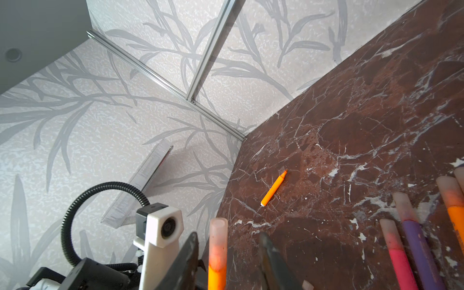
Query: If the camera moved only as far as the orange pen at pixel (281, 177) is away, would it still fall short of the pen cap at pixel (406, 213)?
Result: no
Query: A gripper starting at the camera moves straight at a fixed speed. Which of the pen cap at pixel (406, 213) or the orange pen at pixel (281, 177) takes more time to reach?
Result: the orange pen
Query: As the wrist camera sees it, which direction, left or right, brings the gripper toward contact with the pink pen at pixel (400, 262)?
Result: right
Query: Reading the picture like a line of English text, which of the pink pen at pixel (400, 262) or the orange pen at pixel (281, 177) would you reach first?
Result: the orange pen
